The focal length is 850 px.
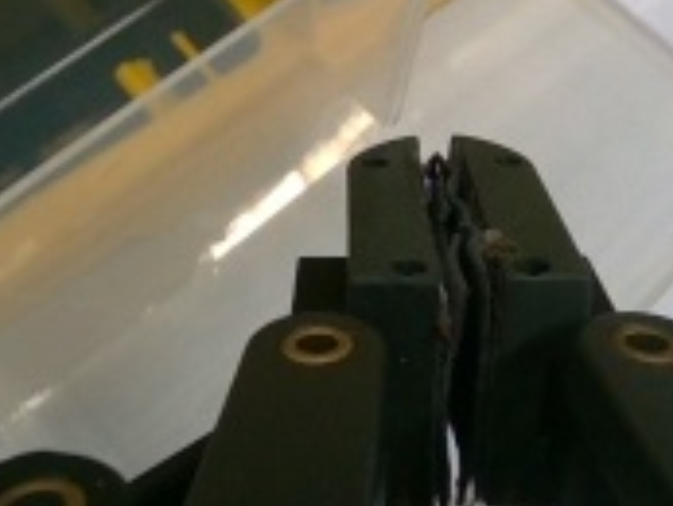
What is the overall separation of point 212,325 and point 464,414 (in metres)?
0.127

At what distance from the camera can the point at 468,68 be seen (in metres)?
0.236

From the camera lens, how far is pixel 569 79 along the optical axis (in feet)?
0.775

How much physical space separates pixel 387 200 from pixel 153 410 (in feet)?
0.394

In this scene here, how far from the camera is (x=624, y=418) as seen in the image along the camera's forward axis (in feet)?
0.214

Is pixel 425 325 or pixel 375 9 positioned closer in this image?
pixel 425 325

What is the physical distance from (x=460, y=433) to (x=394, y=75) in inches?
4.61

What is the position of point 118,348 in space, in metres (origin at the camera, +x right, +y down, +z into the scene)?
(-0.051, 0.022, 0.202)

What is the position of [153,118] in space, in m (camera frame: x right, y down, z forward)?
(-0.029, -0.021, 0.132)

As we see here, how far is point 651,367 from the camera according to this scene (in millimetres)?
70

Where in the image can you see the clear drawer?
(309, 200)

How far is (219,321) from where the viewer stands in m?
0.205

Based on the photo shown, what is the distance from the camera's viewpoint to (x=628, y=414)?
0.065 meters

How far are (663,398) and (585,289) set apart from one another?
0.047 feet

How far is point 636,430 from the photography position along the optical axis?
64mm

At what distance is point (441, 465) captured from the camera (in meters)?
0.085

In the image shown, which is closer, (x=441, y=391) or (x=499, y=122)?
(x=441, y=391)

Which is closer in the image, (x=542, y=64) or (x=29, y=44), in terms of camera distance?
(x=29, y=44)
